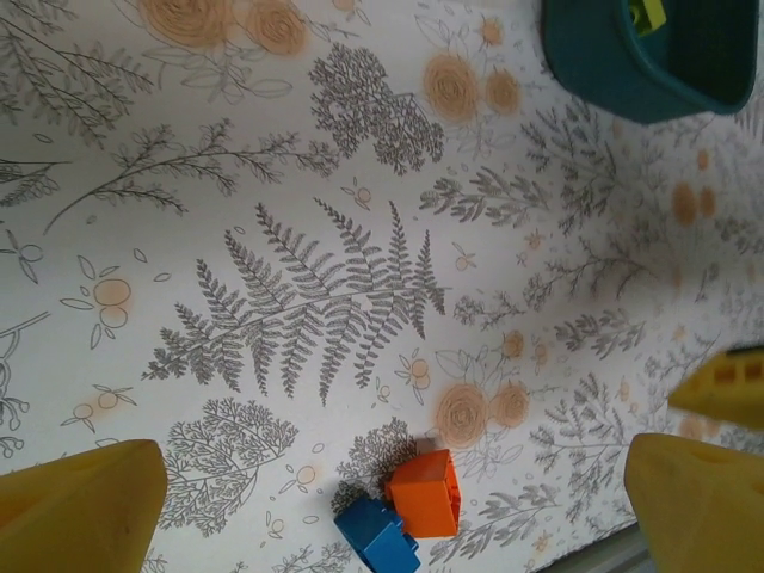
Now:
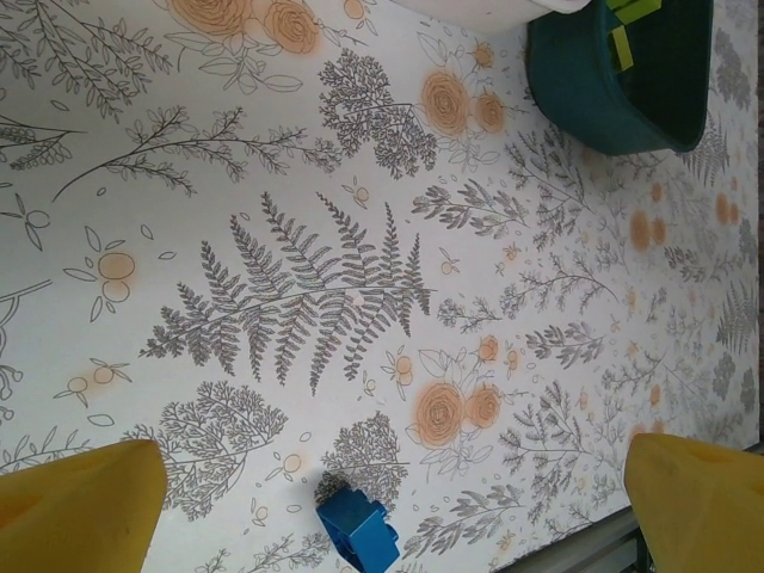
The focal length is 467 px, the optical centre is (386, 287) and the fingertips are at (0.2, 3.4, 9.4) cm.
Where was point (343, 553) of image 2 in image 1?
[365, 561]
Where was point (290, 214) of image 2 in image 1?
[287, 223]
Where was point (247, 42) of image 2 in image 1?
[229, 49]
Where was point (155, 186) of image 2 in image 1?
[145, 209]
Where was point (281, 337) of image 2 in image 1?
[286, 349]
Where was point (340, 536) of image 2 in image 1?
[359, 547]
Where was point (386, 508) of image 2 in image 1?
[405, 517]
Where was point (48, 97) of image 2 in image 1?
[30, 131]
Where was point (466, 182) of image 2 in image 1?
[478, 170]
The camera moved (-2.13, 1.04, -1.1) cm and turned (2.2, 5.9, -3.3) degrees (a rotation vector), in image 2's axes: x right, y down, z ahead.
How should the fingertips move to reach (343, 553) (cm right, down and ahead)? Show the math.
In image 1: (365, 561)
Lens distortion: small
Corrected for the turn = (365, 561) rotated by (-2.2, -5.9, 3.3) degrees = (298, 586)
Shift in x = 298 - 343 = -45 px
Pixels from centre = 298 - 386 = -88 px
Depth = (focal length * move right - pixels from centre * move ahead) / shift = (467 * (-2.13) - (-88) * (-1.1)) / (-45) = (-994.71 - 96.8) / (-45) = -1091.51 / (-45) = 24.3 cm
Right of the camera = (x - centre x) * depth / focal length = (343 - 386) * 24.3 / 467 = -2.2 cm
Down from the camera = (y - centre y) * depth / focal length = (553 - 287) * 24.3 / 467 = 13.8 cm
Offset = (right, down, depth) - fingertips = (-2.2, 13.8, 24.3) - (0.2, 3.4, 9.4) = (-2.4, 10.4, 14.9) cm
Between the fingers? no
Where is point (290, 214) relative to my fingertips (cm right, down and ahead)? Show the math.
In image 1: (287, 223)
Lens distortion: small
Corrected for the turn = (287, 223) rotated by (-2.2, -5.9, 3.3) degrees = (240, 233)
Shift in x = 240 - 290 = -50 px
Pixels from centre = 240 - 386 = -146 px
Depth = (focal length * move right - pixels from centre * move ahead) / shift = (467 * (-2.13) - (-146) * (-1.1)) / (-50) = (-994.71 - 160.6) / (-50) = -1155.31 / (-50) = 23.1 cm
Right of the camera = (x - centre x) * depth / focal length = (290 - 386) * 23.1 / 467 = -4.7 cm
Down from the camera = (y - centre y) * depth / focal length = (214 - 287) * 23.1 / 467 = -3.6 cm
Offset = (right, down, depth) - fingertips = (-4.7, -3.6, 23.1) - (0.2, 3.4, 9.4) = (-4.9, -7.0, 13.7) cm
Between the fingers? no
